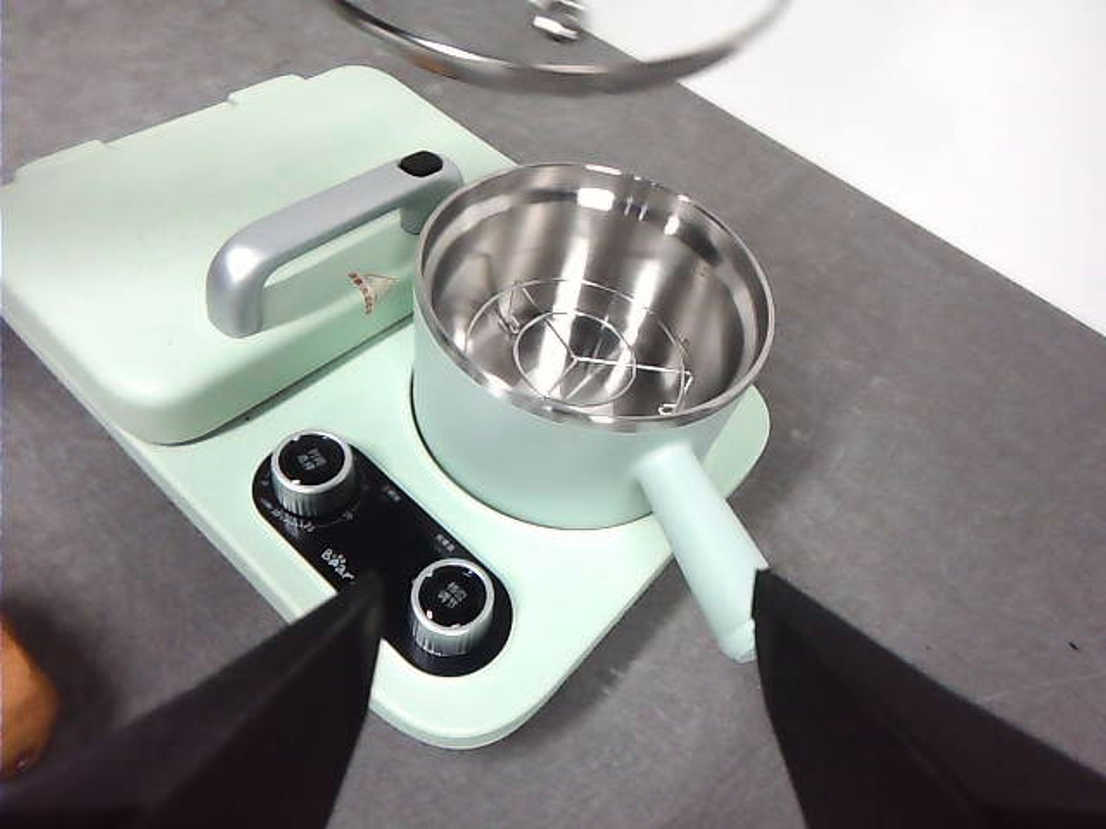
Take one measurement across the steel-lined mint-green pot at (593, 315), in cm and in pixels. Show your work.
Actual size ≈ 14.1 cm
Opposite edges: (415, 405), (730, 413)
Apparent size = √((730 − 415)² + (413 − 405)²) = 315 px
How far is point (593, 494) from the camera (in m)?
0.331
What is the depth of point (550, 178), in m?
0.370
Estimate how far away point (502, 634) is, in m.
0.321
